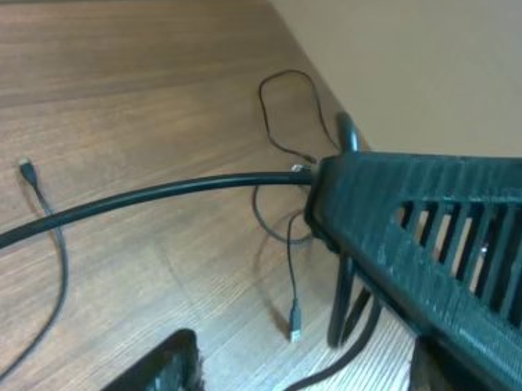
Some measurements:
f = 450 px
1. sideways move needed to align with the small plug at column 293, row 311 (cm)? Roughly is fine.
My estimate is 2cm to the left.
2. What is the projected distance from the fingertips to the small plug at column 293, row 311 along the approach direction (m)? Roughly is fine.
Close to 0.34m.
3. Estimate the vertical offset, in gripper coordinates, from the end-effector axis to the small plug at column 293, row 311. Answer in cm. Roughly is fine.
The gripper should go 28cm down.
